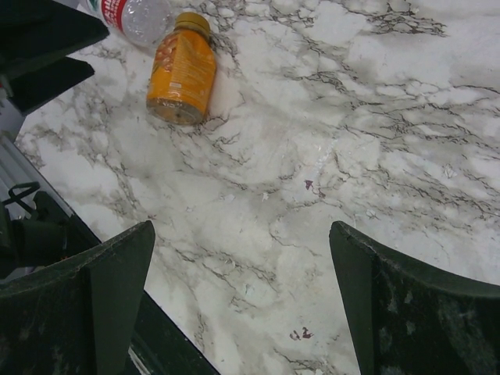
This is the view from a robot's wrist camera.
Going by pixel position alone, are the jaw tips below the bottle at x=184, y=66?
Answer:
yes
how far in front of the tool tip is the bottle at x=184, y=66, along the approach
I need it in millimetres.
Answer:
approximately 219 millimetres
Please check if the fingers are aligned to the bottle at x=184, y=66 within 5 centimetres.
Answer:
no
